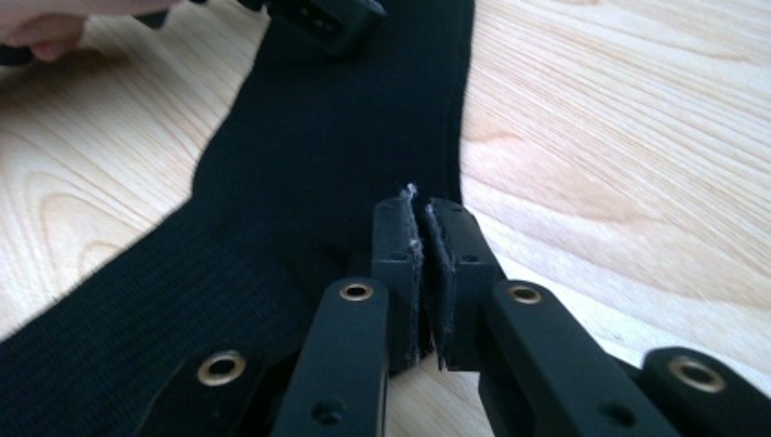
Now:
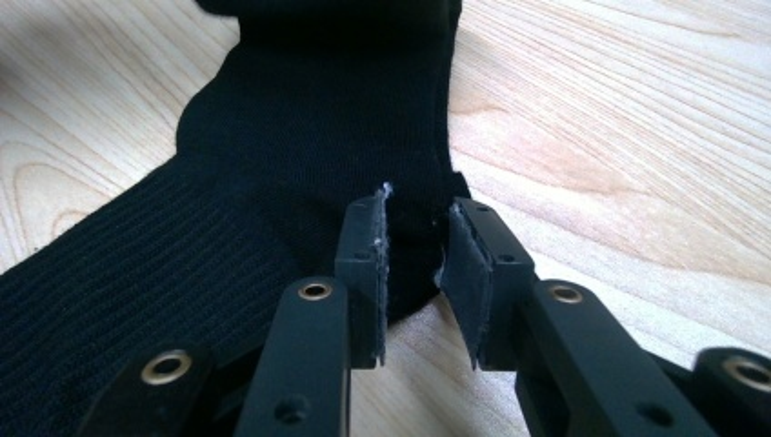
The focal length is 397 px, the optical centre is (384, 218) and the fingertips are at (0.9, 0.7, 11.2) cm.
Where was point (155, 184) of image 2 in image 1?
[171, 230]
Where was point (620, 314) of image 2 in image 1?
[638, 343]
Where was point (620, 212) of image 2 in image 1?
[637, 240]
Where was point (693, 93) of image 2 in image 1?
[705, 118]
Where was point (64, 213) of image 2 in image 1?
[91, 245]
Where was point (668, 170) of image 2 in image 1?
[682, 197]
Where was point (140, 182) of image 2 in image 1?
[158, 228]
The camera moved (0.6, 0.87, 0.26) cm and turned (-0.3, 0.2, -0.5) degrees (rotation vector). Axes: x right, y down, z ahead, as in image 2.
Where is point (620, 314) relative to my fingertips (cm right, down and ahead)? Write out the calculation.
Same point in image 1: (638, 343)
Lens distortion: small
With the camera's turn undone = (638, 343) rotated by (0.3, -0.2, 0.5) degrees = (635, 343)
Disparity in y = 343 - 314 = 29 px
Pixels from centre = 343 - 218 = 125 px
Depth = (focal length * move down - pixels from centre * move ahead) / disparity = (397 * 0.87 - 125 * 0.26) / 29 = (345.39 - 32.5) / 29 = 312.89 / 29 = 10.8 cm
Right of the camera = (x - centre x) * depth / focal length = (620 - 384) * 10.8 / 397 = 6.4 cm
Down from the camera = (y - centre y) * depth / focal length = (314 - 218) * 10.8 / 397 = 2.6 cm
From the fingertips = (right, down, depth) - fingertips = (6.4, 2.6, 10.8) - (0.9, 0.7, 11.2) = (5.5, 1.9, -0.4) cm
Between the fingers? no
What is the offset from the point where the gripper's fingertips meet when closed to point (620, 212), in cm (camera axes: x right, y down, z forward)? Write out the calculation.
Same point in image 1: (637, 240)
Lens distortion: small
With the camera's turn undone = (637, 240) rotated by (0.3, -0.2, 0.5) degrees = (635, 240)
Disparity in y = 240 - 212 = 28 px
Pixels from centre = 240 - 218 = 22 px
Depth = (focal length * move down - pixels from centre * move ahead) / disparity = (397 * 0.87 - 22 * 0.26) / 28 = (345.39 - 5.72) / 28 = 339.67 / 28 = 12.1 cm
Right of the camera = (x - centre x) * depth / focal length = (620 - 384) * 12.1 / 397 = 7.2 cm
Down from the camera = (y - centre y) * depth / focal length = (212 - 218) * 12.1 / 397 = -0.2 cm
From the fingertips = (right, down, depth) - fingertips = (7.2, -0.2, 12.1) - (0.9, 0.7, 11.2) = (6.3, -0.9, 0.9) cm
Between the fingers? no
